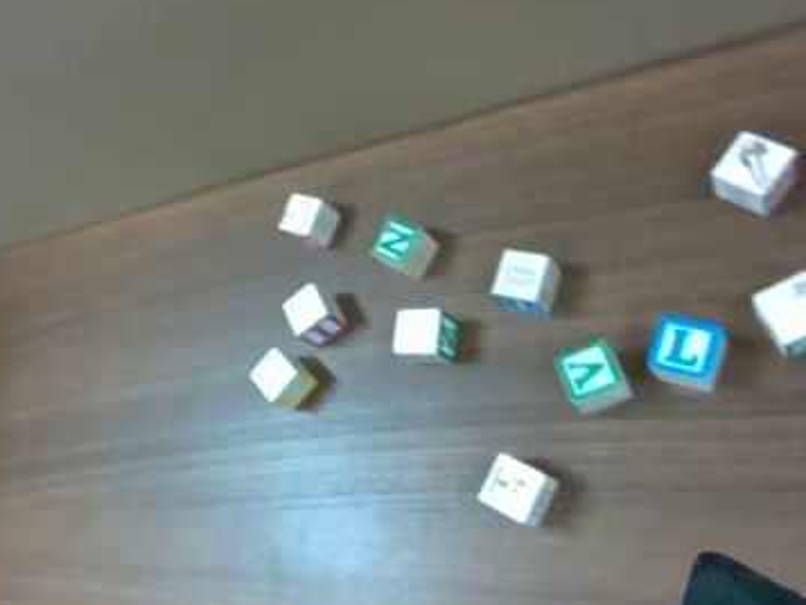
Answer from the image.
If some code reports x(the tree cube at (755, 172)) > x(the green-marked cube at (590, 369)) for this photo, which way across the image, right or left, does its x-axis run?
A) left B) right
B
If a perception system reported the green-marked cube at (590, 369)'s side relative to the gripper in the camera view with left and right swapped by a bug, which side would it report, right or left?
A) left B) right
A
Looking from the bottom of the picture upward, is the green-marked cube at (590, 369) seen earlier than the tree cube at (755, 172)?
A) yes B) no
A
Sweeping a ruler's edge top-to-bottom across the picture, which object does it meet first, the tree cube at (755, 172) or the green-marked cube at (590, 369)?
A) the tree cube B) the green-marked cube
A
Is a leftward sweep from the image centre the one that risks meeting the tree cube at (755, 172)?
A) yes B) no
B
